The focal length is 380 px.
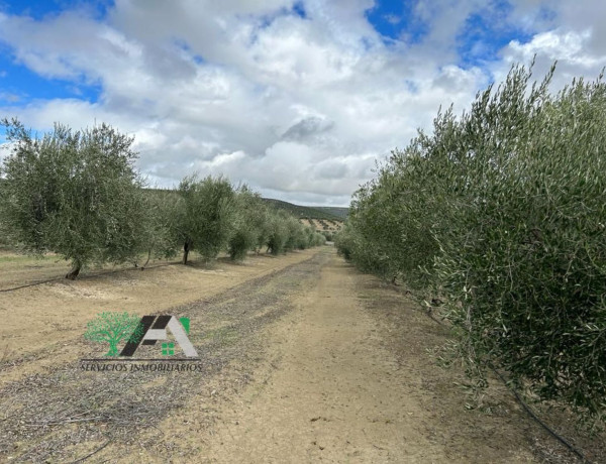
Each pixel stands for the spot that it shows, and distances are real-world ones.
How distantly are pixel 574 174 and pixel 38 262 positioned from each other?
33.9m

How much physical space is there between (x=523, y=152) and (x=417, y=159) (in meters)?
3.52

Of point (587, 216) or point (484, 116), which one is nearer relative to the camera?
point (587, 216)

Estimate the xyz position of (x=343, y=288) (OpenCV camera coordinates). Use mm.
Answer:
(2756, 3845, 25594)

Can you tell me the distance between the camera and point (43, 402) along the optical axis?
5.87 meters

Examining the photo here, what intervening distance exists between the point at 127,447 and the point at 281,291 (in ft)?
55.6

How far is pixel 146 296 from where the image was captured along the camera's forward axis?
685 inches

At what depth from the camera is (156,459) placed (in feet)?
15.4

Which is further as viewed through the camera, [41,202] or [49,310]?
[41,202]

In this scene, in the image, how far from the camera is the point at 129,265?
28438mm

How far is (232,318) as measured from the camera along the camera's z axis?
43.7 feet

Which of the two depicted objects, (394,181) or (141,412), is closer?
(141,412)

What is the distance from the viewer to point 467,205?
5.31m

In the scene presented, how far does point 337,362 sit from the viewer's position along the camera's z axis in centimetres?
941

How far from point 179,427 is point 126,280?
1695 centimetres

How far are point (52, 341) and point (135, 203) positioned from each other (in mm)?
10924

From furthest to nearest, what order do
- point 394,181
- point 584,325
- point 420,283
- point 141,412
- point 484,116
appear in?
point 394,181 > point 420,283 > point 484,116 > point 141,412 > point 584,325

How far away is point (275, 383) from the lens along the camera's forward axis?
7641 millimetres

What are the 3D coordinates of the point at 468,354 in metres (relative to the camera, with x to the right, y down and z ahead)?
(2.18, 1.62, 5.00)

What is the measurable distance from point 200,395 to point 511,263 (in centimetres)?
537

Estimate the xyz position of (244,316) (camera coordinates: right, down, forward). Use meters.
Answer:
(-2.11, 3.06, 13.80)

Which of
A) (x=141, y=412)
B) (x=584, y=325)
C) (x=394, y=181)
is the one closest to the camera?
(x=584, y=325)

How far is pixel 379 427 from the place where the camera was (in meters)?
6.09
